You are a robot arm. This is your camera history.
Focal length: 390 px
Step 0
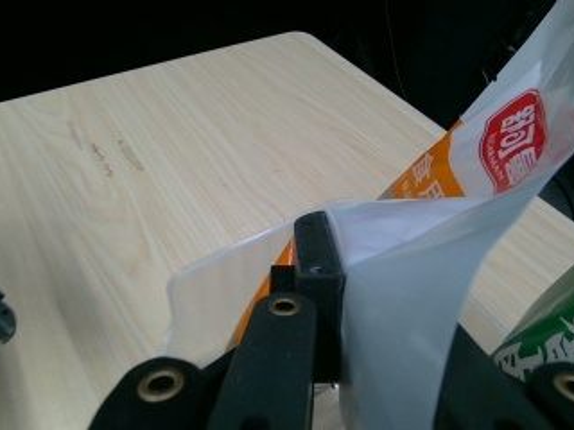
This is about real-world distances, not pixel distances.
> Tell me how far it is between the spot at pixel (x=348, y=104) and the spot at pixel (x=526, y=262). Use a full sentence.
A string stretched from the spot at pixel (x=348, y=104) to the spot at pixel (x=526, y=262) would measure 24.8 cm.
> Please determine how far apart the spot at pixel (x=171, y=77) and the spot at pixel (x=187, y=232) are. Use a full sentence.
In the real scene, the spot at pixel (x=171, y=77) and the spot at pixel (x=187, y=232) are separated by 23.4 cm, point to point.
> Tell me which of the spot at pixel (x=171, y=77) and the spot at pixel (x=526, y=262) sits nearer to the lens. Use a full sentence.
Of the spot at pixel (x=171, y=77) and the spot at pixel (x=526, y=262), nearest the camera position is the spot at pixel (x=526, y=262).
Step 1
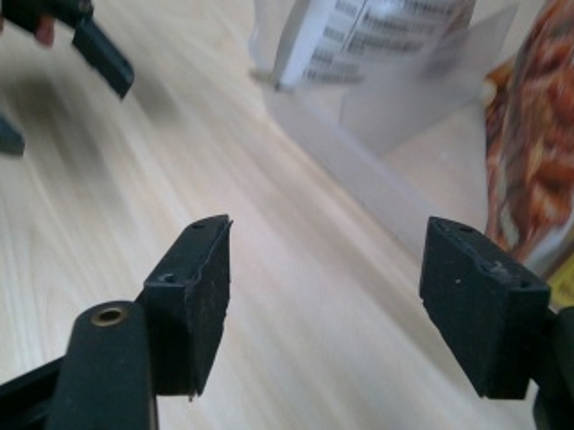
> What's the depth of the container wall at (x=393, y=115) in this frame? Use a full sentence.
The distance between the camera and the container wall at (x=393, y=115) comes out to 21.9 cm.
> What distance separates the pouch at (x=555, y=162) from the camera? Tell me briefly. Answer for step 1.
The depth of the pouch at (x=555, y=162) is 13.6 cm.
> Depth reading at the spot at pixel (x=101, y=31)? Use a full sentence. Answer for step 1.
The depth at the spot at pixel (x=101, y=31) is 21.4 cm.
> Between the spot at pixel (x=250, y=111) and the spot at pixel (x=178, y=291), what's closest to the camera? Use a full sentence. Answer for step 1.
Comparing how far the spot at pixel (x=250, y=111) and the spot at pixel (x=178, y=291) are from the camera, the nearer is the spot at pixel (x=178, y=291).
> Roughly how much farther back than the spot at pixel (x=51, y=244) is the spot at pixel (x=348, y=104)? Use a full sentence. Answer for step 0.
Depth-wise, the spot at pixel (x=348, y=104) exceeds the spot at pixel (x=51, y=244) by 15.1 cm.
